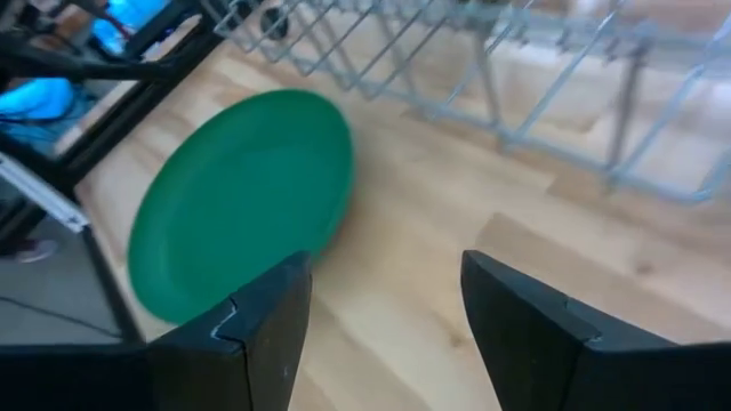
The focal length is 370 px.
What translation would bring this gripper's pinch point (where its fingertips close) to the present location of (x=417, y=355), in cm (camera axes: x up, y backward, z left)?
(-8.3, -13.6, -2.5)

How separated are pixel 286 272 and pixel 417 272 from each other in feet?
0.652

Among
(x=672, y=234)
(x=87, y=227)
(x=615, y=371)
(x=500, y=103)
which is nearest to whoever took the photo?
(x=615, y=371)

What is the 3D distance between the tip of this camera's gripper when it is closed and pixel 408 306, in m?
0.165

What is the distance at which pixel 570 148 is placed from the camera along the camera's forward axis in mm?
272

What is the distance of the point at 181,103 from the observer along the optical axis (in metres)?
0.558

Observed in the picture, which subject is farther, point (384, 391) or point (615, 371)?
point (384, 391)

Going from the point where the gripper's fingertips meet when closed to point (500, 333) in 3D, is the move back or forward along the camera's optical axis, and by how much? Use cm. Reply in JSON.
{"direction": "back", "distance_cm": 2.6}

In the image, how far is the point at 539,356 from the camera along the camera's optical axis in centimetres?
6.8

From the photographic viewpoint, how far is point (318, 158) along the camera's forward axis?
36.9 centimetres

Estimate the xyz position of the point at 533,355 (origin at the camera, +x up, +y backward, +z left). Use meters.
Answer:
(-0.029, -0.070, -0.032)

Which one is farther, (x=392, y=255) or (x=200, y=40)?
(x=200, y=40)

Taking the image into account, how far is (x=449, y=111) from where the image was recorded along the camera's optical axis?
0.335 metres

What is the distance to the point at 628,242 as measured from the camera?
0.743 ft

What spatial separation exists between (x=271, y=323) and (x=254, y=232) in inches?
11.74

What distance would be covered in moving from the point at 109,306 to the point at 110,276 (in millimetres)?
40

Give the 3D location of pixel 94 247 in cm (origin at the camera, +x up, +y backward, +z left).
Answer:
(-5.6, -46.2, 33.9)

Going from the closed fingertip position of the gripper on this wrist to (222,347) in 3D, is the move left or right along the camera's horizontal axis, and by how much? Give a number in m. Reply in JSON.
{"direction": "left", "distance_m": 0.032}

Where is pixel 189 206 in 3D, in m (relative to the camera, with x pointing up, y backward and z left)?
(-0.003, -0.409, 0.193)

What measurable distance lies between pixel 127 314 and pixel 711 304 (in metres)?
0.466

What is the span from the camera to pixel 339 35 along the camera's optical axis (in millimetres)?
469

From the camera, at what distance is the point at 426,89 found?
36.3 cm

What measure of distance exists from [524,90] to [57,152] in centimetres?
75.8

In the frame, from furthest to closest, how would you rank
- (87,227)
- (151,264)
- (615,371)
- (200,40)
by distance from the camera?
1. (200,40)
2. (87,227)
3. (151,264)
4. (615,371)

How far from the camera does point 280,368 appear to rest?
0.249ft

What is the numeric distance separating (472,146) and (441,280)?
11.7cm

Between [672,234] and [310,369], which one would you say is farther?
[310,369]
